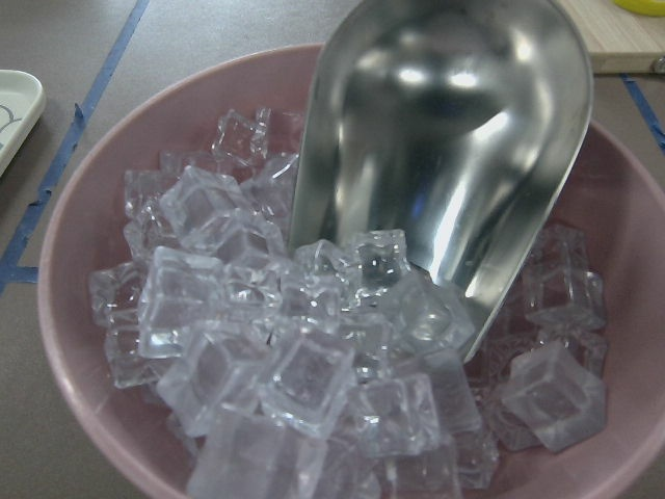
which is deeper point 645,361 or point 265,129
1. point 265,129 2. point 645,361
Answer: 1.
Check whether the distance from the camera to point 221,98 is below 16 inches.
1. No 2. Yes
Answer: 2.
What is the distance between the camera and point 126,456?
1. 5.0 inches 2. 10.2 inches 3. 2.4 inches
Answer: 1.
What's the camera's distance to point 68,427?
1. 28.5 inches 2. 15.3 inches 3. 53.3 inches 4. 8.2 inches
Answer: 4.
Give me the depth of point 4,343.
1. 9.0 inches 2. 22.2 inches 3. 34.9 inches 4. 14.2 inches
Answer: 1.
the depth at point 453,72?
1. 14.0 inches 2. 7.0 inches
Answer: 2.
